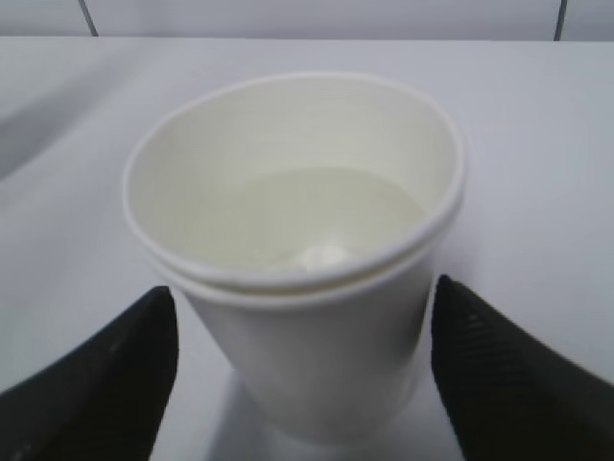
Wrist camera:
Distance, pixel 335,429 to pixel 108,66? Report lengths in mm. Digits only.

364

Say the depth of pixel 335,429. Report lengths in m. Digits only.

0.136

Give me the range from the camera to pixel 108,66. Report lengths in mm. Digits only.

397

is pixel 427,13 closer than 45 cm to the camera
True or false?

true

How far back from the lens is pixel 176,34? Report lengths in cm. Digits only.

43.4

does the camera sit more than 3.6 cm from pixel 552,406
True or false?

true

